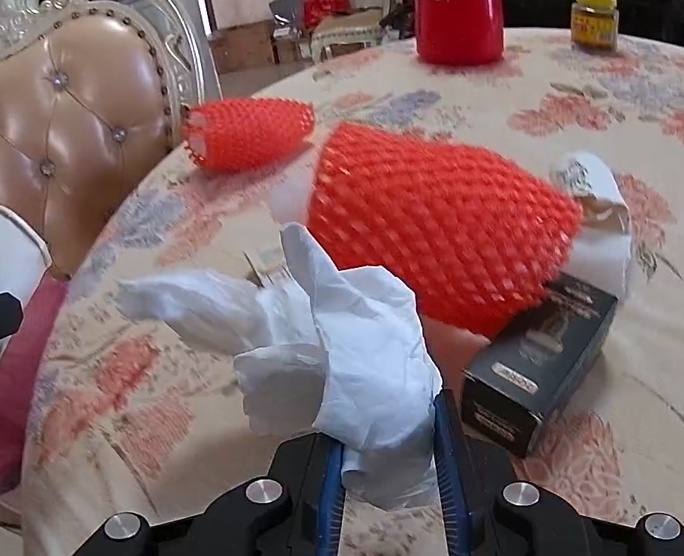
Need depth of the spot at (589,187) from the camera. It's roughly 24.9 centimeters from the lens.
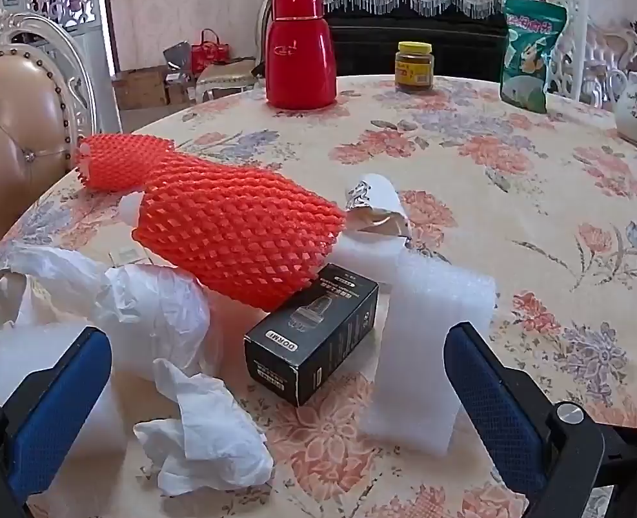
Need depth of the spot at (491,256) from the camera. It's roughly 33.7 centimeters from the lens.
